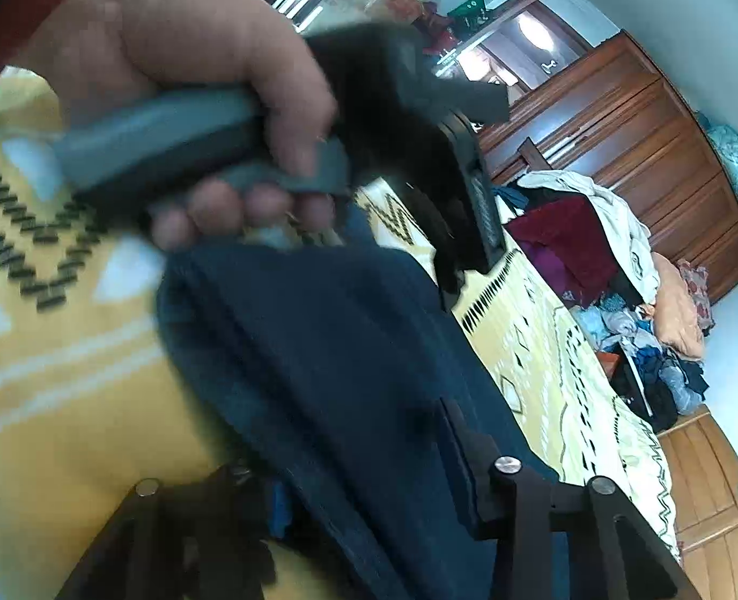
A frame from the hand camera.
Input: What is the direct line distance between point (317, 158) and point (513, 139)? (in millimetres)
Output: 2169 millimetres.
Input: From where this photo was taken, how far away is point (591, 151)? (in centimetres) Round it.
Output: 158 centimetres.
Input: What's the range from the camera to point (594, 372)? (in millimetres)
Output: 1056 millimetres.
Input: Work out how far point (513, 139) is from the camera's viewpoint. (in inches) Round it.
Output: 71 inches.
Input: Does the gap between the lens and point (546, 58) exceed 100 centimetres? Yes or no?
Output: Yes.
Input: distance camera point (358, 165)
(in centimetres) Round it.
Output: 12 centimetres.
